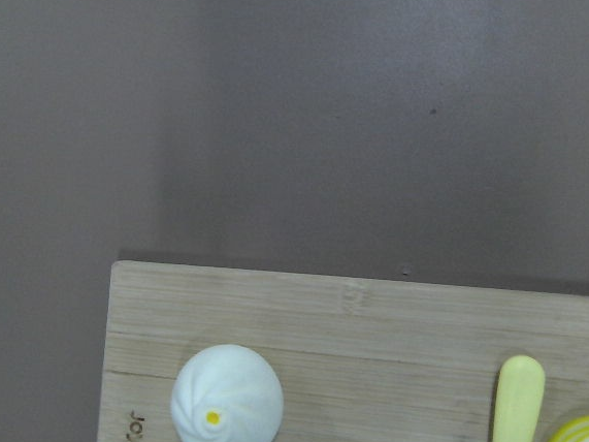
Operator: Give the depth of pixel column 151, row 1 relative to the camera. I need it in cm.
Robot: 30.4 centimetres.
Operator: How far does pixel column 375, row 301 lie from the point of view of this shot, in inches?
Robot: 10.3 inches.
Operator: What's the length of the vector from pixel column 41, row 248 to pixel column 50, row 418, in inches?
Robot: 4.3 inches.
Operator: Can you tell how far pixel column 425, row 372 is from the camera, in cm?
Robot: 25.6 centimetres.
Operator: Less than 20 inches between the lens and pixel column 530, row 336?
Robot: Yes.
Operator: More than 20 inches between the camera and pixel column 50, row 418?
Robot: No.
